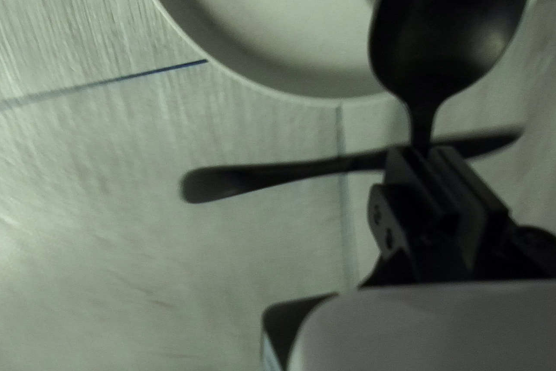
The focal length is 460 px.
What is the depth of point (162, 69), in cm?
25.5
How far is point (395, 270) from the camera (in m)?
0.110
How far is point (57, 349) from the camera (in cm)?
32.9
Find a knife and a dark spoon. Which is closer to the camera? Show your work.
Knife: pixel (277, 175), depth ≈ 30.1 cm
Dark spoon: pixel (446, 23), depth ≈ 12.9 cm
Depths: 12.9 < 30.1
Closer: dark spoon
